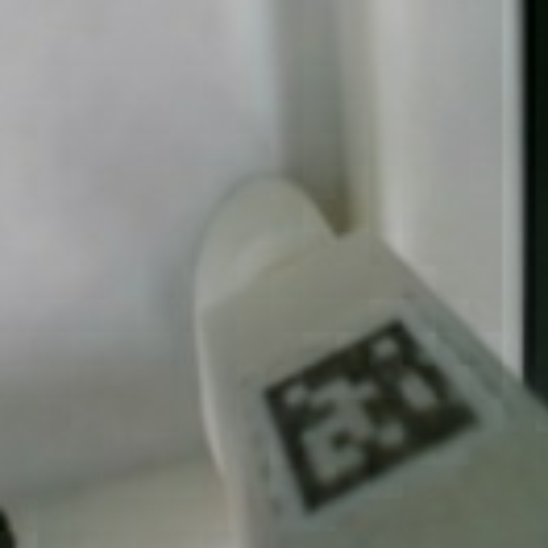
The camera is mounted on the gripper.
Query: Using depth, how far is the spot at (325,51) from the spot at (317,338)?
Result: Taking depth into account, the spot at (325,51) and the spot at (317,338) are 51 mm apart.
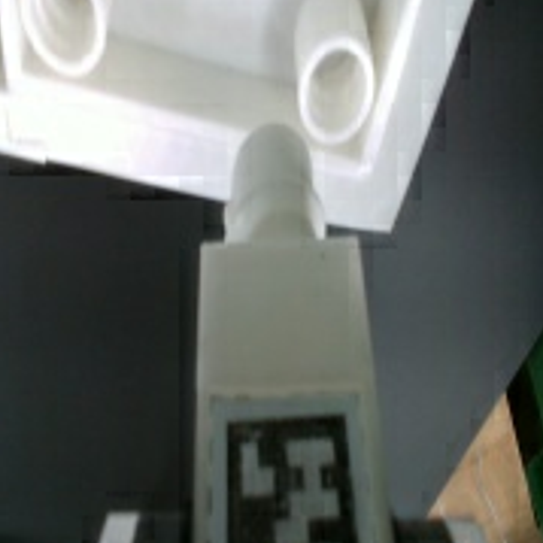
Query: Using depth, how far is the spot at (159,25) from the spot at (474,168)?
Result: Taking depth into account, the spot at (159,25) and the spot at (474,168) are 176 mm apart.
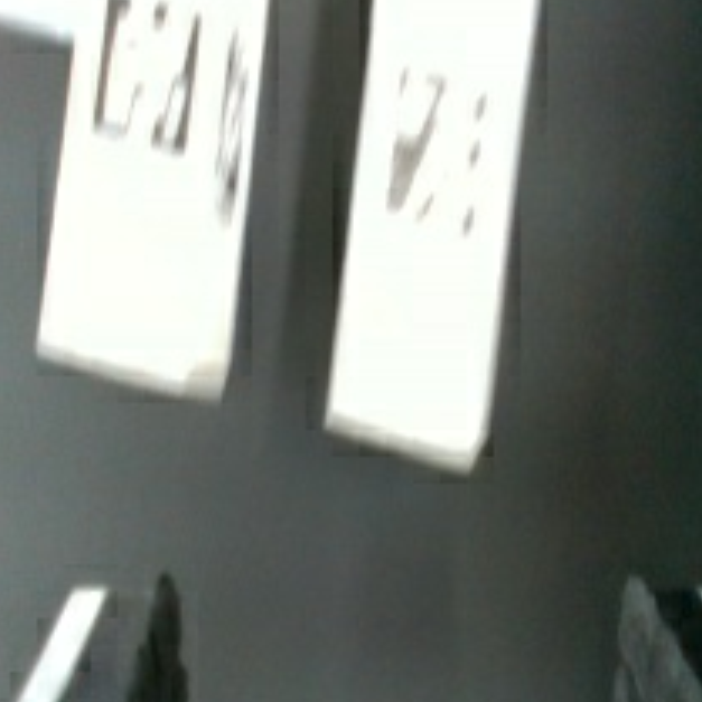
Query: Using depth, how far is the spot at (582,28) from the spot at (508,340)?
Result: Taking depth into account, the spot at (582,28) and the spot at (508,340) are 58 mm apart.
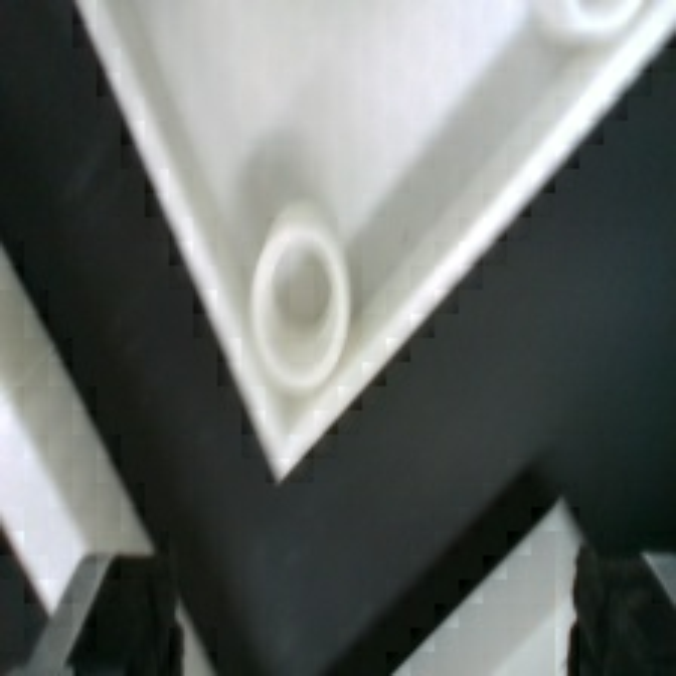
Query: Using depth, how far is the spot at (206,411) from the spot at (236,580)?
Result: Taking depth into account, the spot at (206,411) and the spot at (236,580) are 45 mm apart.
